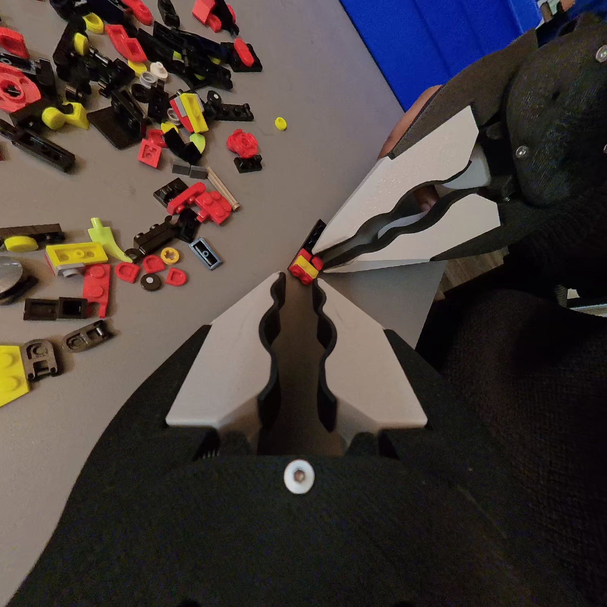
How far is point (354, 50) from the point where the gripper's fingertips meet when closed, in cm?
25.9

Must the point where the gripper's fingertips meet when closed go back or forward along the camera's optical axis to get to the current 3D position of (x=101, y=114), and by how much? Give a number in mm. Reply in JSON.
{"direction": "back", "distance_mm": 39}

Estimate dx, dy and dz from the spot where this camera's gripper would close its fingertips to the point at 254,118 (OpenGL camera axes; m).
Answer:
(-0.032, 0.107, -0.014)

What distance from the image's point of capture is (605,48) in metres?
0.11

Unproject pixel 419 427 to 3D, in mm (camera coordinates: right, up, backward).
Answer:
(29, -31, -63)

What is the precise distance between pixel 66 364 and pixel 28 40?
5.34 inches

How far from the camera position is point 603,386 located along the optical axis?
15.8cm

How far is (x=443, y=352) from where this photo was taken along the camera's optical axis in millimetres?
219

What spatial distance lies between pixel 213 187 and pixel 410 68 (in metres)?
0.26

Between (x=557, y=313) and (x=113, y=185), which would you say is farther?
(x=557, y=313)

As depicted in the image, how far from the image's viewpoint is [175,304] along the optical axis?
12.0 cm

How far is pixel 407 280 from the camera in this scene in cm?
23.2

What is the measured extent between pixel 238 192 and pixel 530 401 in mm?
233

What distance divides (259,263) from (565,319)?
0.891ft

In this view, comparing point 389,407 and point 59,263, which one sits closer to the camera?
point 389,407

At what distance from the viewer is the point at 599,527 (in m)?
0.12

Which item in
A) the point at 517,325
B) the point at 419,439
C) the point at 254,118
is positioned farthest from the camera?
the point at 517,325

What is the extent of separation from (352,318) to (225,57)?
17.9cm

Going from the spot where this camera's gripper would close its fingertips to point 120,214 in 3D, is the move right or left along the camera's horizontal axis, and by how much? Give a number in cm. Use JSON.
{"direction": "left", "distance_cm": 8.2}

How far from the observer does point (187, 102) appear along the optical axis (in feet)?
0.41

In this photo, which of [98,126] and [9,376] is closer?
[9,376]

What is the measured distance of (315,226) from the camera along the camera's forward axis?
17.6 centimetres

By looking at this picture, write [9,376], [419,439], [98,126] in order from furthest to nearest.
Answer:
[98,126], [9,376], [419,439]

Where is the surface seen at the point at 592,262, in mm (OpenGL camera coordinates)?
(293, 41, -258)

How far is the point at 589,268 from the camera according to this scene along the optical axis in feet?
0.86

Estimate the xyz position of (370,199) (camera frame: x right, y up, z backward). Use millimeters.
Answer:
(36, 56, -138)
